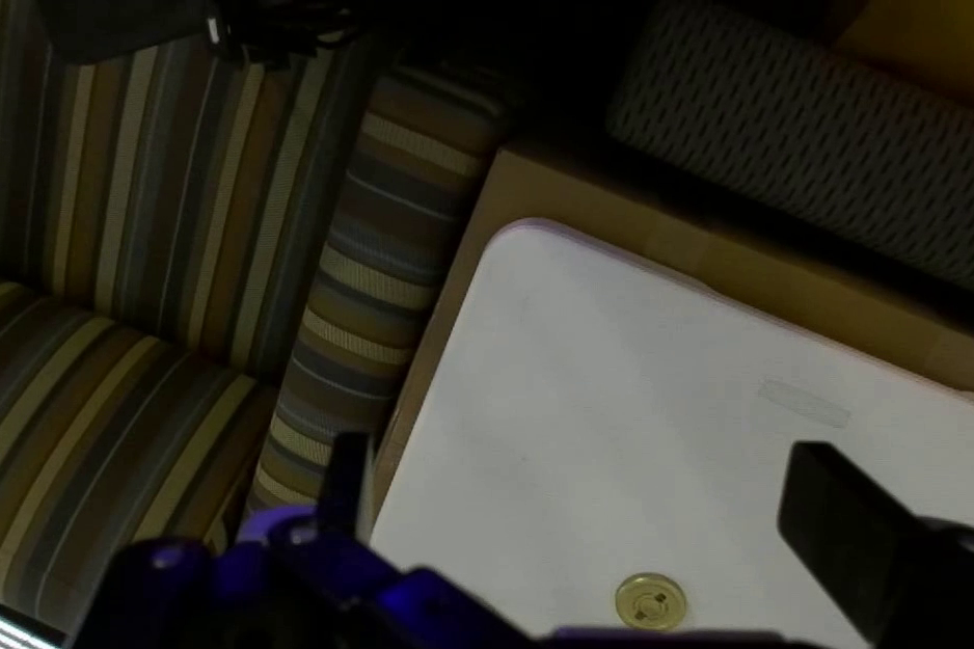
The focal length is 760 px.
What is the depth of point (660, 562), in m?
0.74
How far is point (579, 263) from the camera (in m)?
0.65
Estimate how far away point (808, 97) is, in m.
0.63
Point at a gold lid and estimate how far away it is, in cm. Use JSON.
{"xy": [652, 600], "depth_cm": 75.4}
